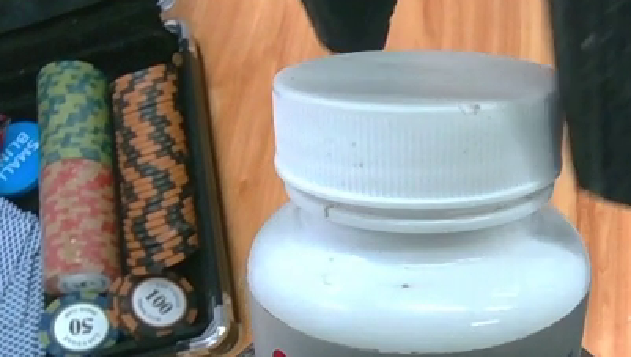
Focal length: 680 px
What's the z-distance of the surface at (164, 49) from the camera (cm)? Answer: 43.4
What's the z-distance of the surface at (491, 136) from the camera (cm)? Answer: 7.5
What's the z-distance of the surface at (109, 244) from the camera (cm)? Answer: 37.9
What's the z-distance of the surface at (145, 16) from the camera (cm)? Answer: 44.0
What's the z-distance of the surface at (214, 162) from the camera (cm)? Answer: 42.5
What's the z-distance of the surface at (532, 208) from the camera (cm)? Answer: 8.0
